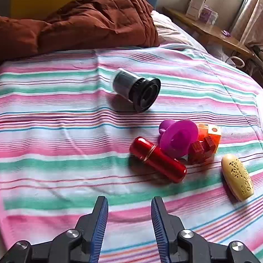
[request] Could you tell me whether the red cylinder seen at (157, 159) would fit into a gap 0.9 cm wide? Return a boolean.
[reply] False
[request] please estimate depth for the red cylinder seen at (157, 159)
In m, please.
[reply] 0.192 m.
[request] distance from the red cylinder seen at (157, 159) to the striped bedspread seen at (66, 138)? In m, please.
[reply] 0.111 m.
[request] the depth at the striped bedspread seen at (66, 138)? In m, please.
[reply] 0.199 m.
